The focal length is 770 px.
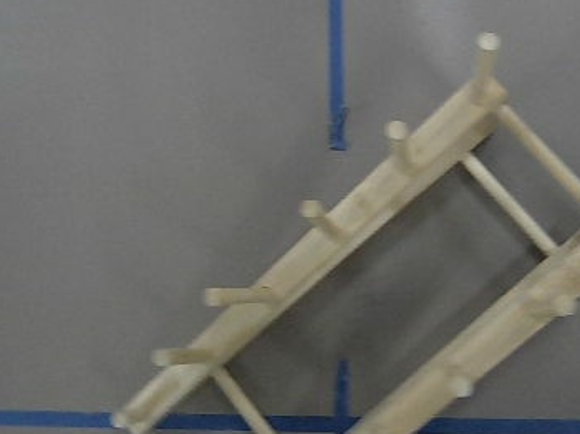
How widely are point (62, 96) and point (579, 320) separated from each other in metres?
0.382

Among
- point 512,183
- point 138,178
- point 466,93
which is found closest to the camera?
point 466,93

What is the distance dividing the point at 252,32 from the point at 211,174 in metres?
0.106

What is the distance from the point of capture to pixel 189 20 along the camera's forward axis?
1.799 ft

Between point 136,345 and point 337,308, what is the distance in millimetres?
135

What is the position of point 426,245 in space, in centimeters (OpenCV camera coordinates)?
(8.9, 1.9, 50.2)

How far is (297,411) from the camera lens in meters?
0.502

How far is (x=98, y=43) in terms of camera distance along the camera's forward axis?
556 millimetres

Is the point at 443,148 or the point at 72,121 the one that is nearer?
the point at 443,148

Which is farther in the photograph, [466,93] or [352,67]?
[352,67]

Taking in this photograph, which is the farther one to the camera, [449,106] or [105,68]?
[105,68]

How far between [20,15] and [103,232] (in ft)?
0.578

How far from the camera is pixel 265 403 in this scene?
0.506 meters

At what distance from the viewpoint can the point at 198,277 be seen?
523 mm

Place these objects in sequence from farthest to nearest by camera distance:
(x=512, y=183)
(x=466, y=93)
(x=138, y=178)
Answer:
(x=138, y=178)
(x=512, y=183)
(x=466, y=93)

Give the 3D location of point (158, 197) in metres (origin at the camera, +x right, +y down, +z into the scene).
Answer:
(-0.090, -0.013, 0.534)

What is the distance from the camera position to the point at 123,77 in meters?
0.550

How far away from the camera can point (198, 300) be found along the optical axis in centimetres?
52.1

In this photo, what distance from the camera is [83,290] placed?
53.4 centimetres

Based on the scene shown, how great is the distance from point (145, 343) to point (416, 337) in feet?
0.584

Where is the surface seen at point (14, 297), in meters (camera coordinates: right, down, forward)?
(-0.186, 0.053, 0.540)

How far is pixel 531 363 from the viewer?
48.3 centimetres

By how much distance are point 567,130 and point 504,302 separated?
124 millimetres
